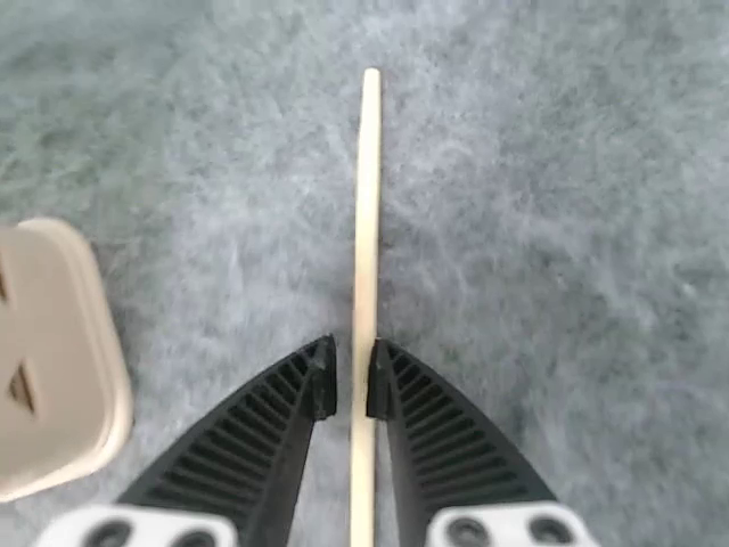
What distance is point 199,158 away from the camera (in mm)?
142

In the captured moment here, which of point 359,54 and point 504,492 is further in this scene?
point 359,54

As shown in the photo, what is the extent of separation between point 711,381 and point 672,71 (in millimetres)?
70

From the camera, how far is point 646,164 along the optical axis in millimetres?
117

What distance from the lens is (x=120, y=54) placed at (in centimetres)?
15.1

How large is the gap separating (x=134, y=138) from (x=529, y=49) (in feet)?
0.358

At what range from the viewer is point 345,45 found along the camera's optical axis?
0.135 meters

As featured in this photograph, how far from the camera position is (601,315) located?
117 millimetres

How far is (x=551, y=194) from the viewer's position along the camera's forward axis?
0.396ft

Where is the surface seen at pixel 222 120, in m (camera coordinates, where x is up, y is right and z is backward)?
(0.042, -0.042, -0.141)

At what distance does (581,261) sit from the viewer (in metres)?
0.118

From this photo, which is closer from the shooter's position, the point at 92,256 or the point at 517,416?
the point at 517,416

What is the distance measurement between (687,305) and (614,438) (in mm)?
33

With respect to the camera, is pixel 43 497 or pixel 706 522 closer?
pixel 706 522

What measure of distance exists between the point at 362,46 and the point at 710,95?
0.272 feet

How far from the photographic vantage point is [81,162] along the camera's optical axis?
0.151m

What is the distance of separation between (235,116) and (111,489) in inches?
4.24

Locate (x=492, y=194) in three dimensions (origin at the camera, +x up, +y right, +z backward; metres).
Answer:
(0.019, 0.028, -0.124)

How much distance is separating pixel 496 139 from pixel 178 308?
94mm

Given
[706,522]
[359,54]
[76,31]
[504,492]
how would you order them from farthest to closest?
[76,31] > [359,54] > [706,522] > [504,492]

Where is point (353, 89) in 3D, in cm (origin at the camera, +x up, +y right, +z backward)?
(4.8, -0.6, -13.4)

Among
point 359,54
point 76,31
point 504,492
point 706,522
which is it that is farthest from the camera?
point 76,31

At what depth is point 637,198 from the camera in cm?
11.6
